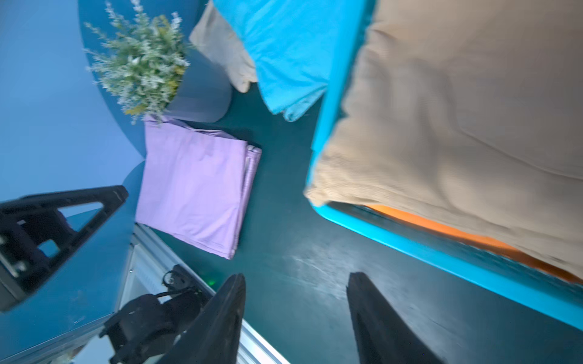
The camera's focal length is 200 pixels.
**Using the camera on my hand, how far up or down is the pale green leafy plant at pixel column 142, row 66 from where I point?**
9 centimetres up

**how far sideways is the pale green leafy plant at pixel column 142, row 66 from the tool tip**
22 centimetres left

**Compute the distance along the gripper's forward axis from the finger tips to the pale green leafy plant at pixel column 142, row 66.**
27 centimetres

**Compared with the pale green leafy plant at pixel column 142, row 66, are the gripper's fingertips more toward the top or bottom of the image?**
bottom

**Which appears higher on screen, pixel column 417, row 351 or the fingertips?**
the fingertips

